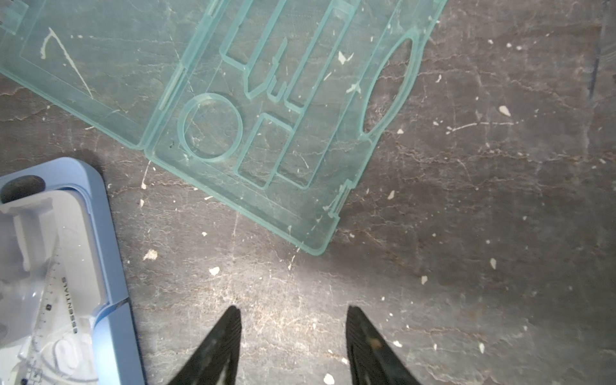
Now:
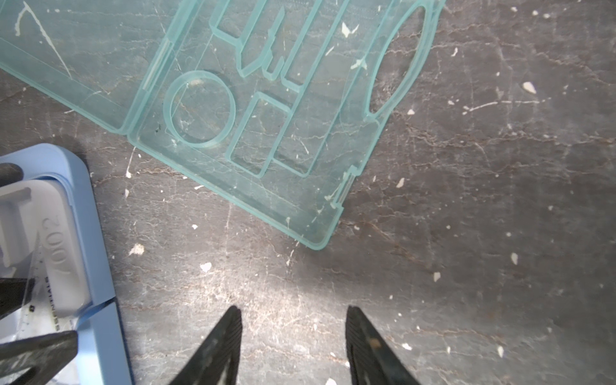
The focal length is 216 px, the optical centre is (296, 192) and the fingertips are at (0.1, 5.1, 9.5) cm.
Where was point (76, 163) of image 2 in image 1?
[94, 175]
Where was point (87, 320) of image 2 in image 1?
[103, 319]
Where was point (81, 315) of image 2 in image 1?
[97, 314]
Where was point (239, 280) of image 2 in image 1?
[245, 283]
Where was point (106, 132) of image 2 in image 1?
[124, 147]
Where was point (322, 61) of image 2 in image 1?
[321, 85]
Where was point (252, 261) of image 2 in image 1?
[256, 266]
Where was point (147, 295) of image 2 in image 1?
[159, 297]
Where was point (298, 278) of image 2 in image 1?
[299, 281]
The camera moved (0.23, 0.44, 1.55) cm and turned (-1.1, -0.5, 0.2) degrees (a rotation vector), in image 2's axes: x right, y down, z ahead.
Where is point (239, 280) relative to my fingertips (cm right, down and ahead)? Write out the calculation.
Match in image 1: (245, 283)
Lens distortion: small
With the camera's turn undone = (245, 283) rotated by (1.1, 0.5, -0.2) degrees = (248, 278)
Parallax in x = 248 - 239 = 9 px, too small to triangulate
Estimated depth ≈ 15.0 cm
Right of the camera ≈ -4.0 cm
Down from the camera ≈ 5.7 cm
Offset = (right, down, depth) - fingertips = (-4.0, 5.7, 15.0) - (0.1, 5.1, 9.5) = (-4.1, 0.6, 5.5) cm
Between the fingers? no
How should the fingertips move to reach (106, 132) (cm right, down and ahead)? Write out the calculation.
Match in image 1: (124, 147)
Lens distortion: small
With the camera's turn undone = (124, 147) rotated by (1.1, 0.5, -0.2) degrees = (126, 144)
Parallax in x = 126 - 106 = 20 px
Pixels from centre = 126 - 296 = -170 px
Depth = (focal length · move right - pixels from centre · move ahead) / parallax = (216 · 0.23 - (-170) · 1.55) / 20 = (49.68 - (-263.5)) / 20 = 313.18 / 20 = 15.7 cm
Right of the camera ≈ -13.8 cm
Down from the camera ≈ -4.1 cm
Offset = (right, down, depth) - fingertips = (-13.8, -4.1, 15.7) - (0.1, 5.1, 9.5) = (-13.9, -9.2, 6.2) cm
Between the fingers? no
